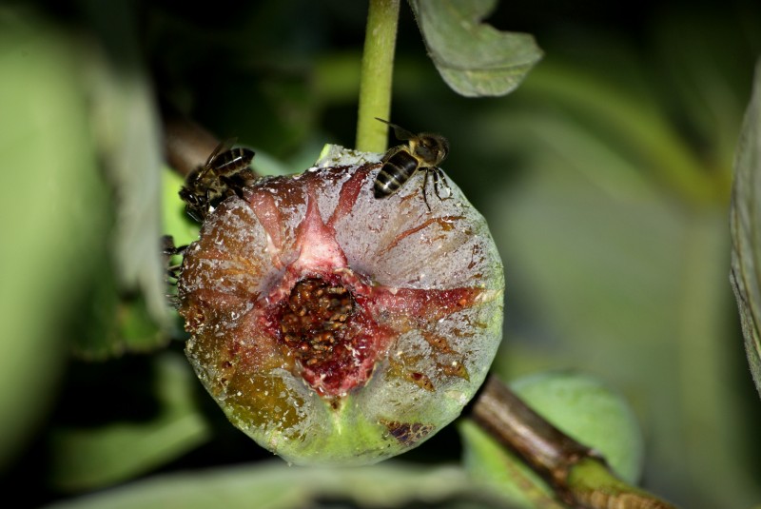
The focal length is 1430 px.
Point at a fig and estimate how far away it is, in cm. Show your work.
Location: (341, 312)
Opposite edges: (184, 315), (500, 306)
Size in pixels = √((500 - 184)² + (315 - 306)²) = 316 px
Physical size ≈ 4.8 cm
Distance from the camera = focal length · physical size / size in pixels = 1430 · 4.8 / 316 = 21.7 cm
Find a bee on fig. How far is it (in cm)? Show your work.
Location: (412, 163)
Opposite edges: (373, 190), (445, 138)
Size in pixels = √((445 - 373)² + (190 - 138)²) = 89 px
Physical size ≈ 1.4 cm
Distance from the camera = focal length · physical size / size in pixels = 1430 · 1.4 / 89 = 22.5 cm
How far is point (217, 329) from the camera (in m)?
0.22
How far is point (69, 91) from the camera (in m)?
0.23
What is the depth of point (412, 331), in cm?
21.6
